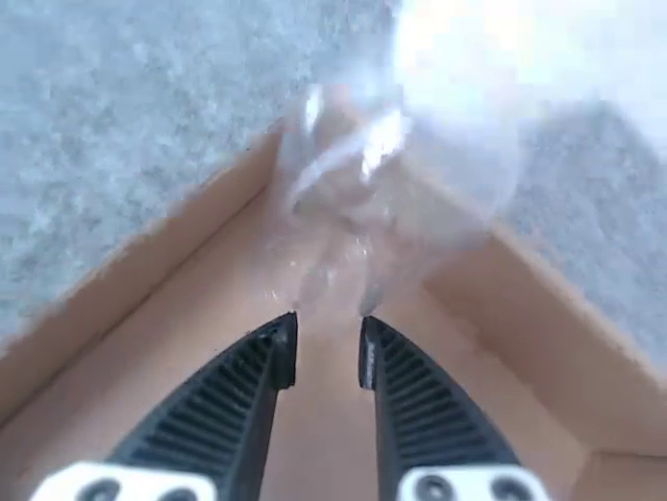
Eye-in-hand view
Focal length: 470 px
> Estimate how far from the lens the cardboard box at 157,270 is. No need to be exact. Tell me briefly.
Estimated at 7 inches.
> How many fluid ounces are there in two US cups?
There are 16 US fluid ounces in two US cups.
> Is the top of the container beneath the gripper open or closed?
The top of the container is open.
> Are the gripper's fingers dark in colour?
Yes, the gripper's fingers are dark in colour.
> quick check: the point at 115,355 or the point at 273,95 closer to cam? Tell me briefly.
The point at 115,355 is in front.
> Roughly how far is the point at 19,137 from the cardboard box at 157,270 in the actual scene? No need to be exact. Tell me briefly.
approx 3 inches
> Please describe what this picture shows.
A gripper with two dark, ridged fingers is positioned over an open brown cardboard box on a mottled grey surface, with a blurry, shiny transparent item near the fingertips.
